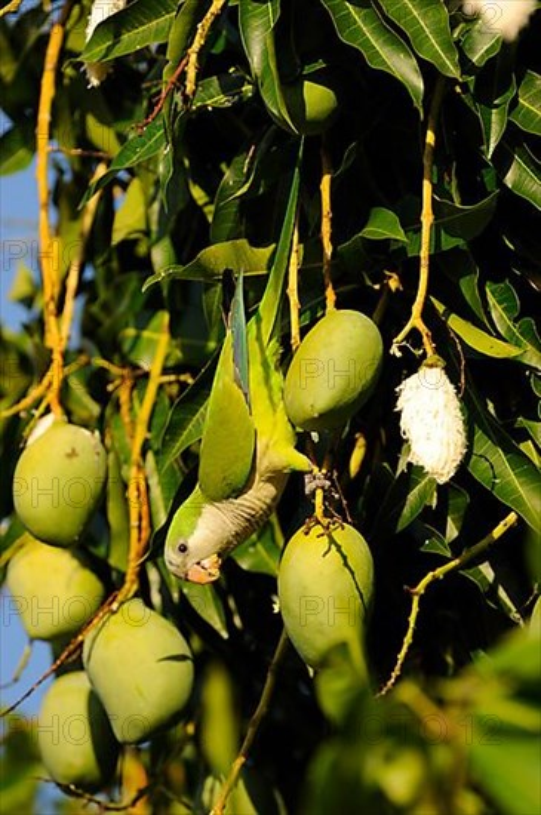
Can the hand, opened 0.2 feet, get around the unripe mango fruit at (x=138, y=670)?
A. No B. Yes
Answer:
A.
Can the hand, opened 0.1 feet, get around the green mango at (x=326, y=593)?
A. No B. Yes
Answer:
A.
Can the hand, opened 0.5 feet, get around the green parrot?
A. Yes B. No
Answer:
A.
